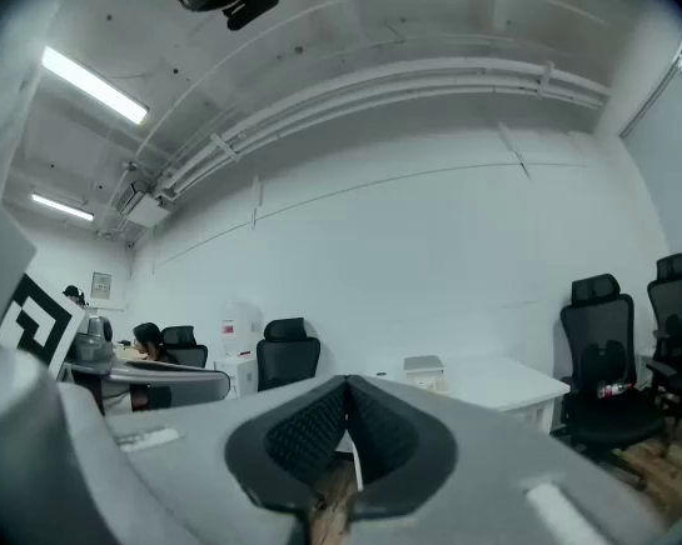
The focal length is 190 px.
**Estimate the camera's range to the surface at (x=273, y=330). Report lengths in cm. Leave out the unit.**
136.9

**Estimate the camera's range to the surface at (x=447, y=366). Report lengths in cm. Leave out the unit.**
98.6

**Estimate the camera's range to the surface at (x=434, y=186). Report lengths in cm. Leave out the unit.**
131.7

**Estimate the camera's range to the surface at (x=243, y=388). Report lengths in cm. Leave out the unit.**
119.4

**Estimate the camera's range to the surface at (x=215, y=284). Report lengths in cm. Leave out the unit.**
187.2

